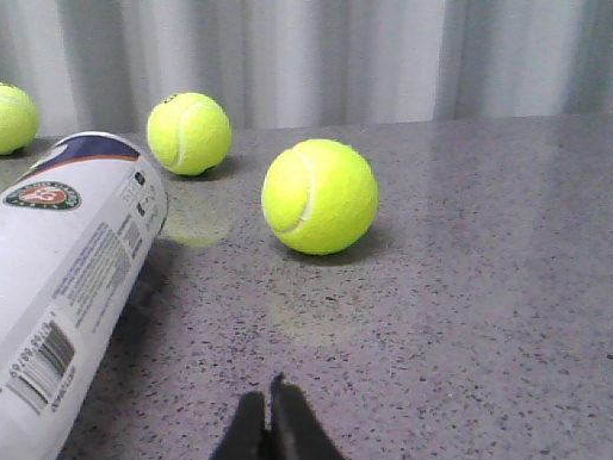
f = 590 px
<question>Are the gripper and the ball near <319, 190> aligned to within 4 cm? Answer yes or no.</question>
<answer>Yes</answer>
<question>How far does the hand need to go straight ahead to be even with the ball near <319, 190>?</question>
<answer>21.2 cm from the fingertips.</answer>
